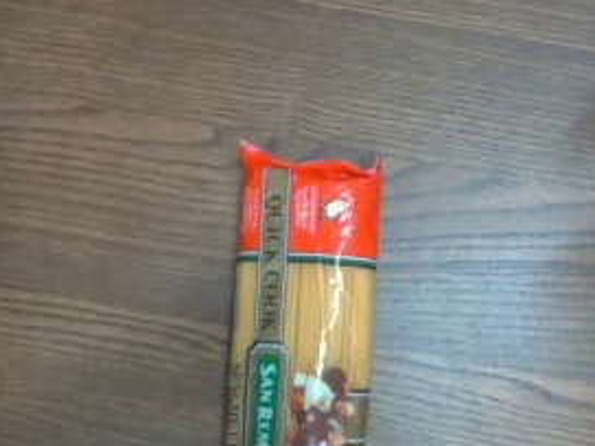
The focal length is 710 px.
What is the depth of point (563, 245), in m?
0.450
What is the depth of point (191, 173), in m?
0.449
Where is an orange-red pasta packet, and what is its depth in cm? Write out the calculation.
Location: (309, 226)
Endpoints: (228, 413), (365, 421)
Size in pixels = √((365 - 228)² + (421 - 413)²) = 137 px
Actual size ≈ 8.1 cm
Depth = focal length × actual size / size in pixels = 710 × 8.1 / 137 = 42.0 cm
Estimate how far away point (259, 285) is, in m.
0.423
